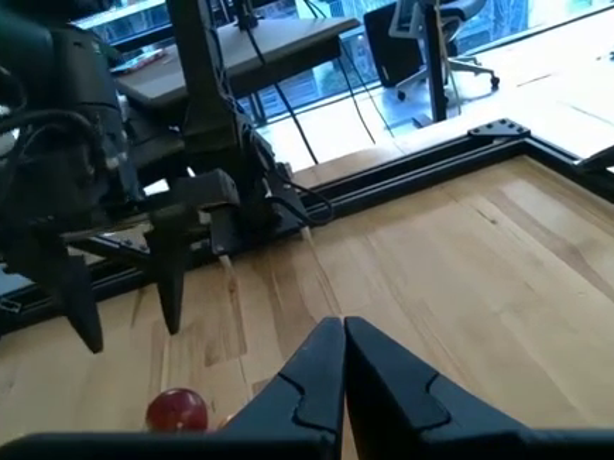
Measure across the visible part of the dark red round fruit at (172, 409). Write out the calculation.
True size ≈ 4.6 cm
Opposite edges: (147, 409), (206, 409)
Apparent size = 206 - 147 = 59 px
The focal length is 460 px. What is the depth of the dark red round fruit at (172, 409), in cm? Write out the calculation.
Depth = focal length × true size / apparent size = 460 × 4.6 / 59 = 35.9 cm
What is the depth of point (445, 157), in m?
0.641
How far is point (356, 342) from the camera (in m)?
0.089
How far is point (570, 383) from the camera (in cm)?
32.7
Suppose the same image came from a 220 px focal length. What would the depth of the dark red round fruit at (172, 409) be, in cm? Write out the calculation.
Depth = focal length × true size / apparent size = 220 × 4.6 / 59 = 17.2 cm
